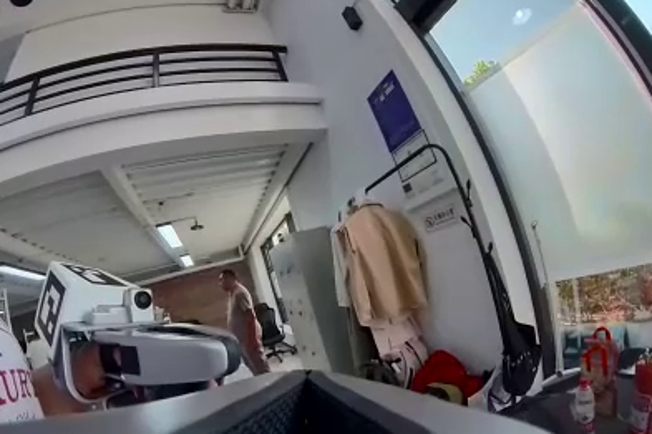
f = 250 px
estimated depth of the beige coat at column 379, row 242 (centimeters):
157.6
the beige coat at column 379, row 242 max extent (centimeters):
76.5
